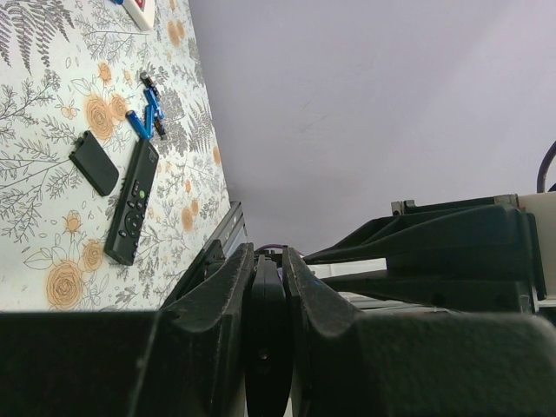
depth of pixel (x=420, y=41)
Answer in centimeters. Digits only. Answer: 64.8
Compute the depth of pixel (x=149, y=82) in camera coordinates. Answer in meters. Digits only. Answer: 0.445
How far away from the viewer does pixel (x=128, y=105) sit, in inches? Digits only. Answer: 15.9
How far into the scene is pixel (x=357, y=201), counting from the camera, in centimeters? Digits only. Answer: 78.4
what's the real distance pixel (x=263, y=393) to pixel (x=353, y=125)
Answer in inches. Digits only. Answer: 27.4
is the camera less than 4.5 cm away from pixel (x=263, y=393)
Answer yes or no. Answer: No
